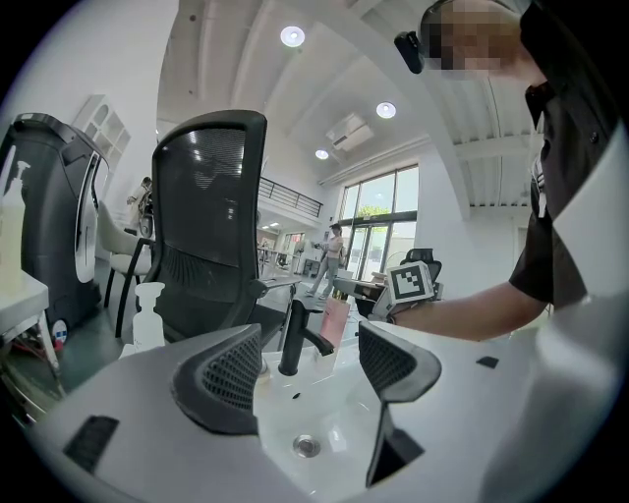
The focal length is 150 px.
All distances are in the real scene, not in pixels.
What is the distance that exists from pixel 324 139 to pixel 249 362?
6.456 metres

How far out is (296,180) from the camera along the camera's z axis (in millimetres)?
6196

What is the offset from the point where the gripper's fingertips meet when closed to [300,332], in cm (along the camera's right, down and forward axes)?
(-2.8, 10.6, 16.1)

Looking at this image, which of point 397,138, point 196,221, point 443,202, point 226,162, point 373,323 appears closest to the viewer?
point 373,323

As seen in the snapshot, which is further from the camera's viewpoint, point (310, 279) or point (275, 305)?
point (310, 279)

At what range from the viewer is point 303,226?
6.736m

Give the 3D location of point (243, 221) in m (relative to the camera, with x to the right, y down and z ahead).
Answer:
(-0.133, -0.061, 0.276)

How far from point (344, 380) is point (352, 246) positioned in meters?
5.338

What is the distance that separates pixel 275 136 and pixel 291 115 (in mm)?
1363

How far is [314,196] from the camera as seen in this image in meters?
6.613

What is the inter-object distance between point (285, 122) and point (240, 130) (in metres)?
6.402

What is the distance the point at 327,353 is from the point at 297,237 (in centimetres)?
661.5

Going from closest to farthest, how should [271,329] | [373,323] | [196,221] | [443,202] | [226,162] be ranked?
[373,323]
[226,162]
[196,221]
[271,329]
[443,202]

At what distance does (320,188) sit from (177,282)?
714.0 centimetres

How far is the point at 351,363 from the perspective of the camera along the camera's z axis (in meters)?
0.341

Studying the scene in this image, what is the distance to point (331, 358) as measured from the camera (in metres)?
0.353

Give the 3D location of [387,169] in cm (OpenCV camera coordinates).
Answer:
(264.3, -282.9, 435.1)

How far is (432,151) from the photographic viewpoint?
2.943 meters

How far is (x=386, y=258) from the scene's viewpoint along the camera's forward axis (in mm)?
4090

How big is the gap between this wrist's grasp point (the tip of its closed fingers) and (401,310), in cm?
20.5

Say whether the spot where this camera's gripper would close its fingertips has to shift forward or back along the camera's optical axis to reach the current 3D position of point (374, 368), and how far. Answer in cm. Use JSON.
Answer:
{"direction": "back", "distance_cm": 2.7}

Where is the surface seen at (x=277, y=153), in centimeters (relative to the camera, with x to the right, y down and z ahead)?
(-140.0, -423.2, 561.6)

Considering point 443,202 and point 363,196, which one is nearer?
point 443,202

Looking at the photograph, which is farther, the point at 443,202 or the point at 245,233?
the point at 443,202

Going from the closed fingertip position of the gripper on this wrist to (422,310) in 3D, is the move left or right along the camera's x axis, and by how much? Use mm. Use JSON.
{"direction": "right", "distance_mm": 195}

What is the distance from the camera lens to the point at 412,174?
12.248ft

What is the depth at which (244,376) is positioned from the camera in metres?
0.077
